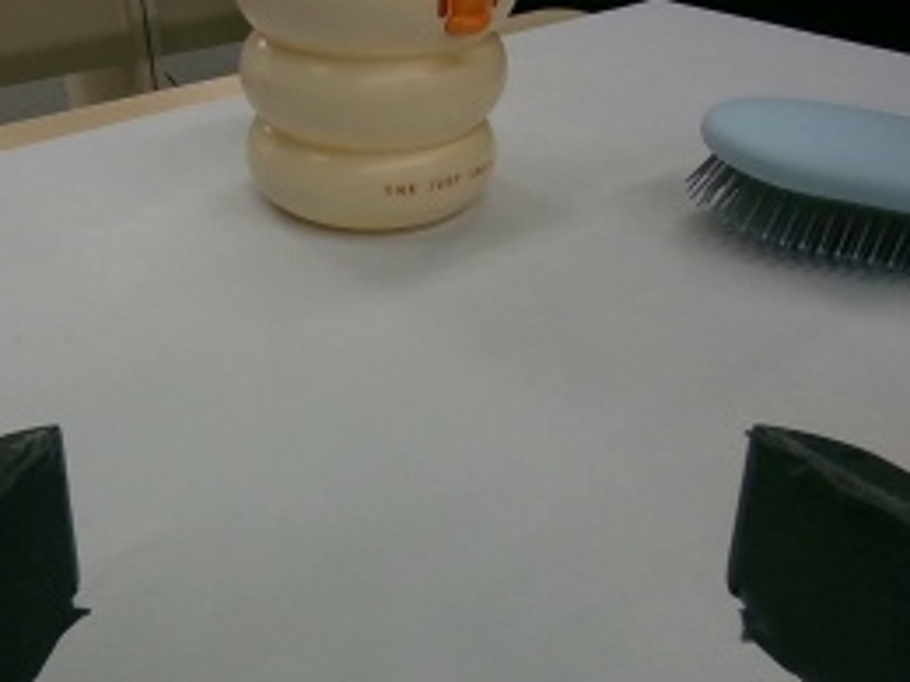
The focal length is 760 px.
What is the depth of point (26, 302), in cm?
26.6
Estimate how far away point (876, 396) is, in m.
0.23
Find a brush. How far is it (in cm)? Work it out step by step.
Pixel: (866, 187)
Opposite edges: (874, 265), (898, 117)
Apparent size = √((898 - 874)² + (265 - 117)²) = 150 px
Physical size ≈ 5.4 cm
Depth = focal length × physical size / apparent size = 760 × 5.4 / 150 = 27.4 cm
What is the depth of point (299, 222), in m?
0.31
